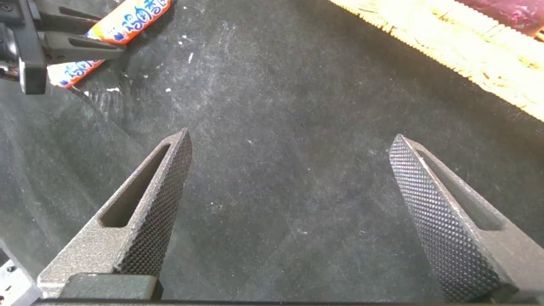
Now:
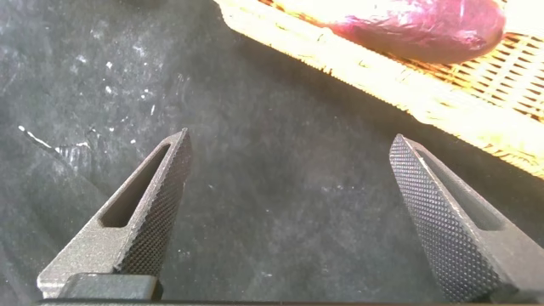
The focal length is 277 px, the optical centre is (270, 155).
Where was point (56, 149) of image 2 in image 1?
[85, 92]
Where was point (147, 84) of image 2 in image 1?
[186, 30]
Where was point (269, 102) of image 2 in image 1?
[320, 58]
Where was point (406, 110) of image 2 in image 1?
[468, 77]
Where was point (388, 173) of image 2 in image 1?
[441, 140]
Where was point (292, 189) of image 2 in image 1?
[337, 150]
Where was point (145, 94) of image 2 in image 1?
[183, 41]
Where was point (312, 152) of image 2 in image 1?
[361, 113]
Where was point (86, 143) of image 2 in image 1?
[117, 88]
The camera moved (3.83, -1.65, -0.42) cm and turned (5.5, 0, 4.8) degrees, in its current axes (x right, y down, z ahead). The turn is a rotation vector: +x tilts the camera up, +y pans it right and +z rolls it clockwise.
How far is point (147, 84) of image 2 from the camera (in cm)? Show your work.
In image 1: (186, 30)
Lens distortion: small
Corrected for the turn = (186, 30) rotated by (-5.5, 0, -4.8) degrees = (180, 68)
Shift in x = 180 − 147 = 33 px
Pixels from centre = 180 − 270 = -90 px
Depth = (focal length × move right − pixels from centre × move ahead) ÷ shift = (277 × 3.83 − (-90) × (-0.42)) ÷ 33 = (1060.91 − 37.8) ÷ 33 = 1023.11 ÷ 33 = 31.0 cm
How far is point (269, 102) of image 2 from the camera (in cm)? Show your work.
In image 1: (320, 58)
Lens distortion: small
Corrected for the turn = (320, 58) rotated by (-5.5, 0, -4.8) degrees = (312, 83)
Shift in x = 312 − 269 = 43 px
Pixels from centre = 312 − 270 = 42 px
Depth = (focal length × move right − pixels from centre × move ahead) ÷ shift = (277 × 3.83 − 42 × (-0.42)) ÷ 43 = (1060.91 − (-17.64)) ÷ 43 = 1078.55 ÷ 43 = 25.1 cm
